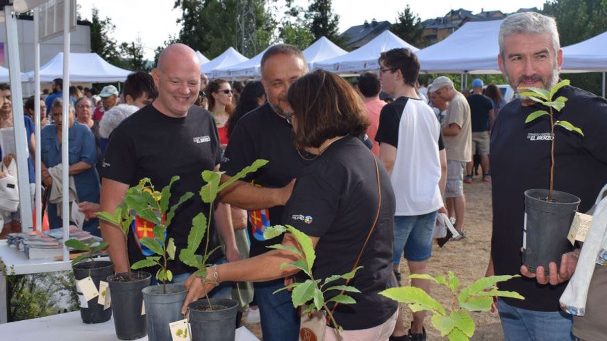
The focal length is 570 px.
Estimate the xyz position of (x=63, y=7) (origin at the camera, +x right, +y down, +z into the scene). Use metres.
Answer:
(-1.26, -0.86, 3.02)

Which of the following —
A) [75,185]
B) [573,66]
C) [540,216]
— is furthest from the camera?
[573,66]

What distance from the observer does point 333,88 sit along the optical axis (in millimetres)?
1812

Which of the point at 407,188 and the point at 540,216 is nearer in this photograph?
the point at 540,216

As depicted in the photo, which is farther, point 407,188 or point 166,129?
point 407,188

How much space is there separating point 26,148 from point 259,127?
7.35ft

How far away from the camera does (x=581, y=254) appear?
1.40 metres

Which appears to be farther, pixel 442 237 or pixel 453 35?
pixel 453 35

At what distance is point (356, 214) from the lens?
1.74 metres

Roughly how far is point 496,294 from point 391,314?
39.8 inches

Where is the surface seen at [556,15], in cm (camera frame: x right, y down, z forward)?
(1347, -827, 3044)

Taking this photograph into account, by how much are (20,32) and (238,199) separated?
30.2 meters

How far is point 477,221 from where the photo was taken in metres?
7.87

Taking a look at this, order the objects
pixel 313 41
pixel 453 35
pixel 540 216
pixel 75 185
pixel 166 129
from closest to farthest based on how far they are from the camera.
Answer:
pixel 540 216 → pixel 166 129 → pixel 75 185 → pixel 453 35 → pixel 313 41

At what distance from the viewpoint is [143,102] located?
14.4 feet

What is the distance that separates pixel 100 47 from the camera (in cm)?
4450

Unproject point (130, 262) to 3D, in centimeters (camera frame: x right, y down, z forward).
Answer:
(-76, 41, 250)

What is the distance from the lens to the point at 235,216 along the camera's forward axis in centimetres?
314

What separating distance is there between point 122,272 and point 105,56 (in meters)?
46.9

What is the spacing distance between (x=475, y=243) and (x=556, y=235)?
5414 millimetres

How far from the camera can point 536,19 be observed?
191 centimetres

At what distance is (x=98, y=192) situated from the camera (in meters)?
5.07

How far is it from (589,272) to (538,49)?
0.80 m
